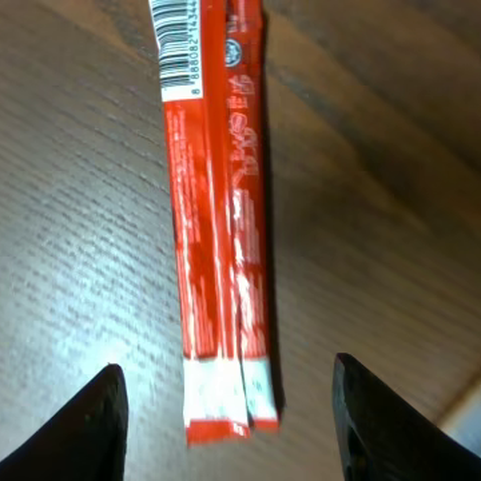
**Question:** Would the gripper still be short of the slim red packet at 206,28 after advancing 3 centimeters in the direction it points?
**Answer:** yes

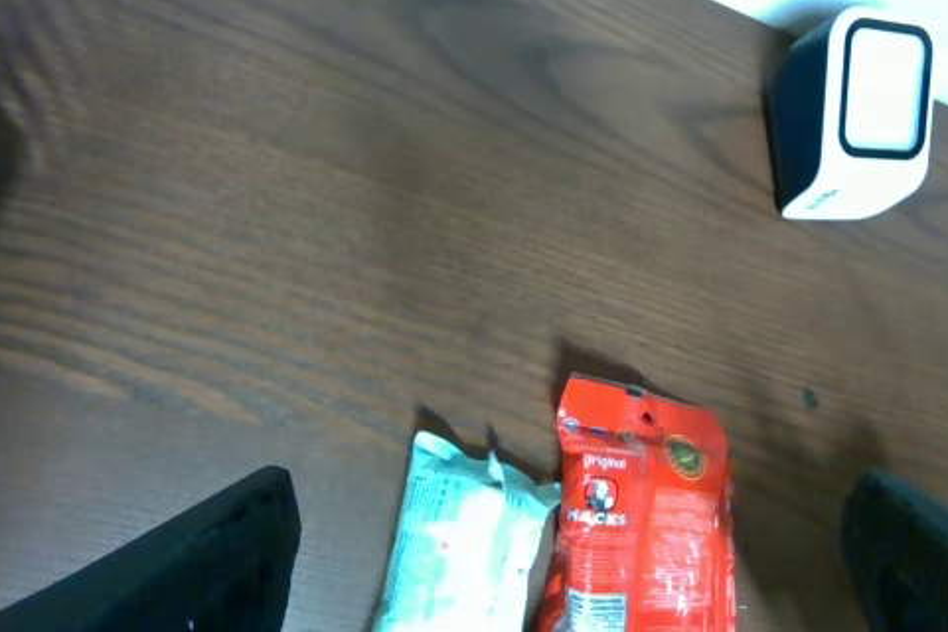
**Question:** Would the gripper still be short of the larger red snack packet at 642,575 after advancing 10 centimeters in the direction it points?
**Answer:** yes

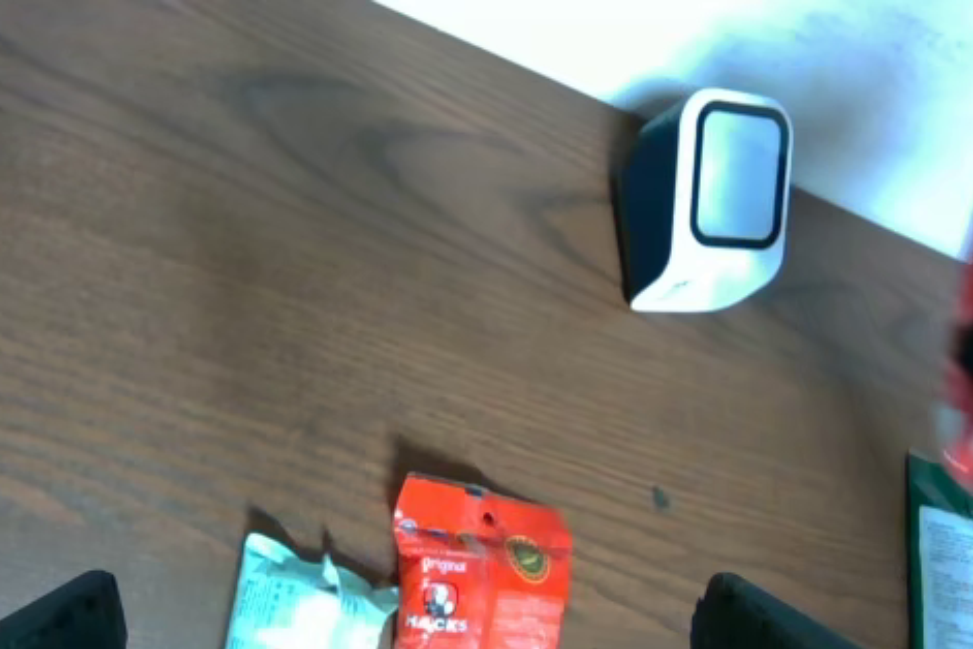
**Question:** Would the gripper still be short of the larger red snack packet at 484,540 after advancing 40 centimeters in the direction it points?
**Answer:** no

